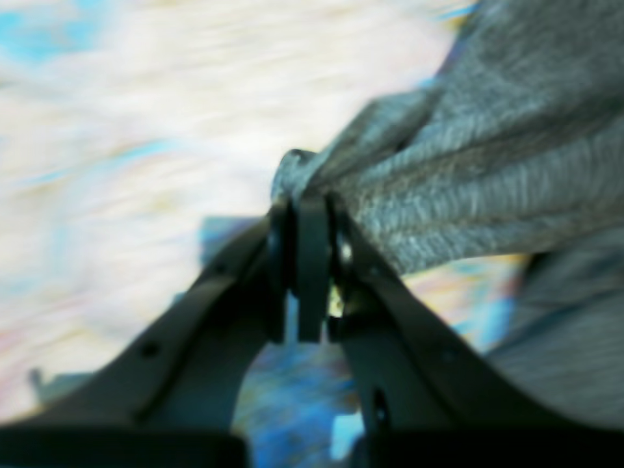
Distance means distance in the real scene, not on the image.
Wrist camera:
If I drew a straight line from point (167, 211) to point (166, 161), how long would it be?
Answer:
~0.8 inches
At what distance from the camera does point (412, 28) appear?
Answer:
~6.1 inches
what is distance of point (167, 211) to the camera
Answer:
~5.5 inches
does point (166, 161) sit further than 10 inches away from the lens
Answer:
no
I want to know how far point (145, 359) is from the camera.
Answer:
~2.4 inches
What is the depth value of point (143, 280)?
Answer:
~5.4 inches
Say the depth of point (178, 357).
Answer:
~2.4 inches
